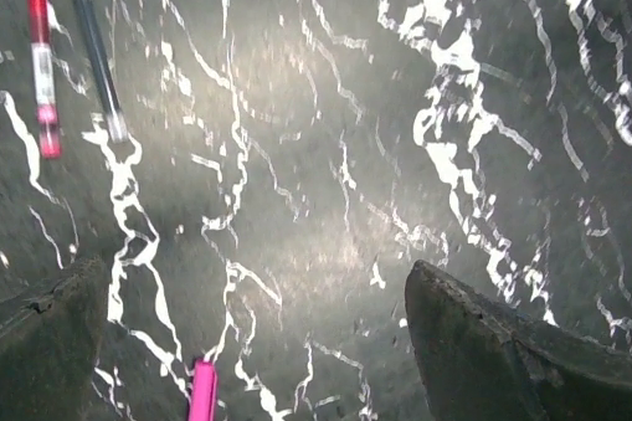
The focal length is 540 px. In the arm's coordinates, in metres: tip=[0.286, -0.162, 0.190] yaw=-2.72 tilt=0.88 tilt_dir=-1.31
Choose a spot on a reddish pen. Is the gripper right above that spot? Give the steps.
Reddish pen: at (41, 25)
Where the gripper would land: (204, 230)
Error right in the image ≈ -0.090 m
Error up in the image ≈ 0.113 m
Image right, in the arm's axes = (cos(yaw), sin(yaw)) = (cos(-2.72), sin(-2.72)) = (-0.912, -0.409)
Image up, in the arm's axes = (-sin(yaw), cos(yaw)) = (0.409, -0.912)
Move = error right * image right + error up * image up = -0.090 * (-0.912, -0.409) + 0.113 * (0.409, -0.912) = (0.128, -0.066) m
New position = tip + move = (0.286, -0.162) + (0.128, -0.066) = (0.414, -0.228) m
Distance to move = sqrt(0.128^2 + (-0.066)^2) = 0.144 m
Lined up (within 0.02 m)? 0.144 >= 0.02, so no
